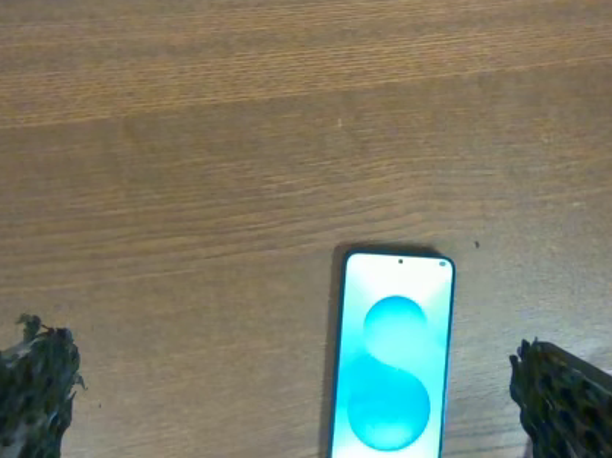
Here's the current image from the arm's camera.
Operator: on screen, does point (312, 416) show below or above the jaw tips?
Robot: below
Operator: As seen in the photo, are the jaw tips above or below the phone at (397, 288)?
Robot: below
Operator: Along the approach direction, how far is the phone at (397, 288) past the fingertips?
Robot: approx. 7.4 in
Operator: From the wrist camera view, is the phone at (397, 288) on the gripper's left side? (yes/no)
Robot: no
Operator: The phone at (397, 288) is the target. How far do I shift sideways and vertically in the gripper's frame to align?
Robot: 2.4 in to the right, then 4.9 in down
